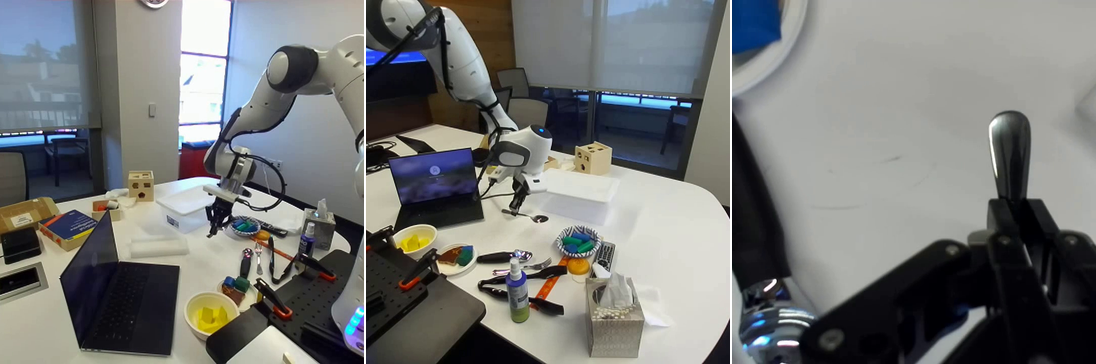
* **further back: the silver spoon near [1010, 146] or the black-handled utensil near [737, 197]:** the black-handled utensil
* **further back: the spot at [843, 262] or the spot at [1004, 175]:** the spot at [843, 262]
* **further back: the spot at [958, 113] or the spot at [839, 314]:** the spot at [958, 113]
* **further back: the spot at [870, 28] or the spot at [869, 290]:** the spot at [870, 28]
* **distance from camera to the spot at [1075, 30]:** 265 millimetres
